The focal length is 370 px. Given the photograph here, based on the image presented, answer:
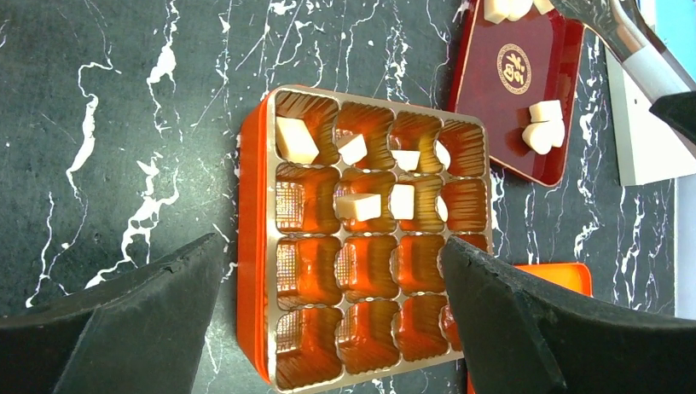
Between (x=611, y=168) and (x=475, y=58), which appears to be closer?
(x=475, y=58)

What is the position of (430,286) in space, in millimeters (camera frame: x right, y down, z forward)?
(61, 66, 274)

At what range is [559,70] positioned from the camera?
44.5 cm

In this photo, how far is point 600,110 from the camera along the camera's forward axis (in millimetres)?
490

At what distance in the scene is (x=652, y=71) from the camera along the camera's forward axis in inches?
9.95

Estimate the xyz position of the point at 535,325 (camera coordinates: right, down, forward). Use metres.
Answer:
(0.041, 0.028, 0.081)

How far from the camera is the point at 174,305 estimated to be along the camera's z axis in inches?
4.07

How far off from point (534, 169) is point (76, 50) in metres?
0.425

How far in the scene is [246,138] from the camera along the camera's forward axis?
24.8 cm

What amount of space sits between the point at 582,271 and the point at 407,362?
0.304m

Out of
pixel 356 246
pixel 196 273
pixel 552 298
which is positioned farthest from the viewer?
pixel 356 246

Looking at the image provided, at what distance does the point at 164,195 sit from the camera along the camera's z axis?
0.236 meters

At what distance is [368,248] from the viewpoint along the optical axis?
278 mm

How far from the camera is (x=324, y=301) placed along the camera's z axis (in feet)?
0.747

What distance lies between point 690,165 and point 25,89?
0.824m

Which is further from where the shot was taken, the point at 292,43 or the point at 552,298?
the point at 292,43

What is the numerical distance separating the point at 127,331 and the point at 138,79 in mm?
205

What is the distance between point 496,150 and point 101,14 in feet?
1.164

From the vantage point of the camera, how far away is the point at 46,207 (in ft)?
0.676

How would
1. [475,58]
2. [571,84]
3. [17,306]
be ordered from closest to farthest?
[17,306] → [475,58] → [571,84]

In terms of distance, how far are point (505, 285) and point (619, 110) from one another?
1.738 ft

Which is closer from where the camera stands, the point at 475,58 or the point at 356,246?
the point at 356,246

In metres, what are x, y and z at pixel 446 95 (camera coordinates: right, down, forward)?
(0.095, -0.099, 0.360)
